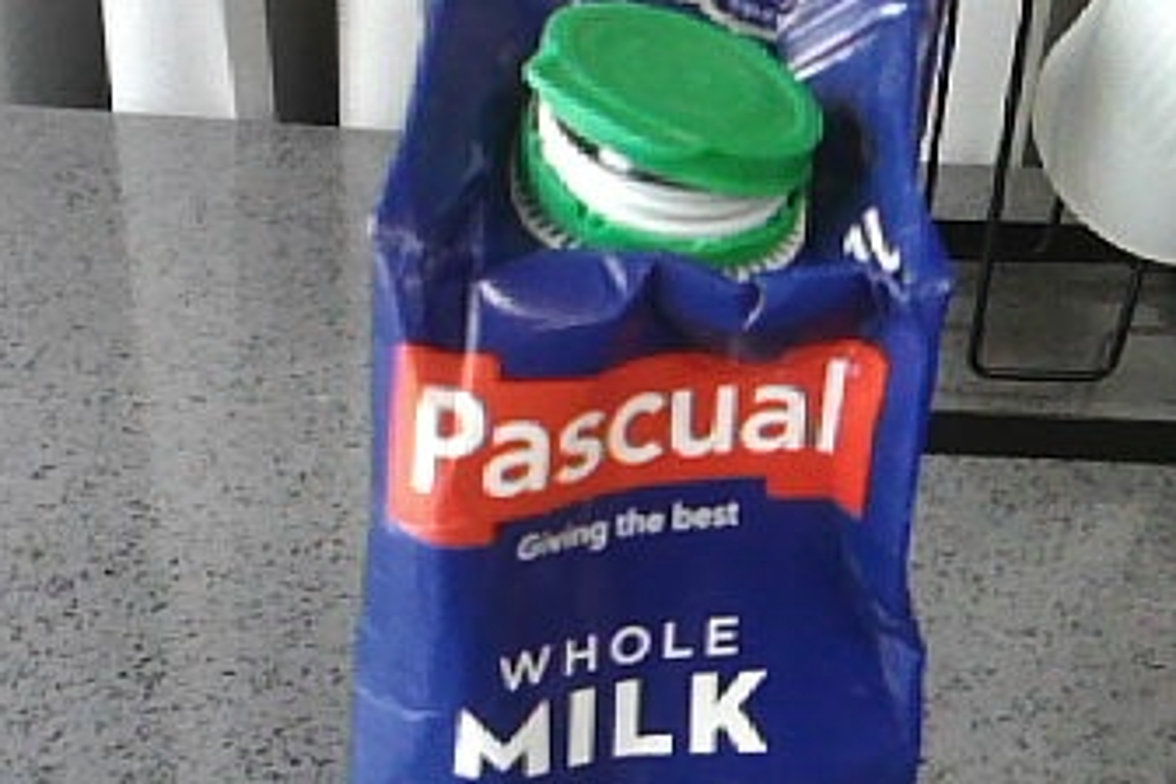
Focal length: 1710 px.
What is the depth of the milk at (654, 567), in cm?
18.7
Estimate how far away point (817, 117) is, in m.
0.18
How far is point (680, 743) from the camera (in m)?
0.19
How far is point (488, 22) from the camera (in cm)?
18.1
